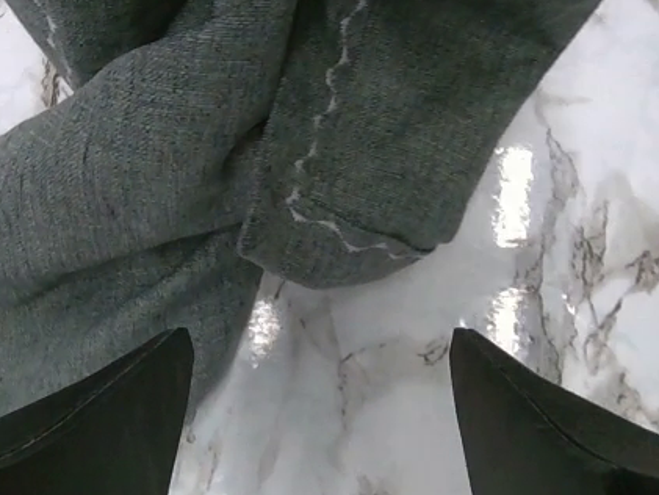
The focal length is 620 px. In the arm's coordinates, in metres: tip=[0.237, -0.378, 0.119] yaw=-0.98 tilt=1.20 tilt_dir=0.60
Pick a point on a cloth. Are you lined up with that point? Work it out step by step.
Cloth: pixel (299, 65)
Going straight down, the gripper lands at: (325, 394)
Error right in the image ≈ -0.007 m
Error up in the image ≈ 0.097 m
Image right, in the arm's axes = (cos(yaw), sin(yaw)) = (cos(-0.98), sin(-0.98)) = (0.557, -0.830)
Image up, in the arm's axes = (-sin(yaw), cos(yaw)) = (0.830, 0.557)
Move = error right × image right + error up × image up = -0.007 × (0.557, -0.830) + 0.097 × (0.830, 0.557) = (0.077, 0.060) m
Goal = tip + move = (0.237, -0.378) + (0.077, 0.060) = (0.314, -0.318) m
Length of the move = √(0.077² + 0.060²) = 0.098 m
Lined up (within 0.02 m)? 0.098 ≥ 0.02, so no
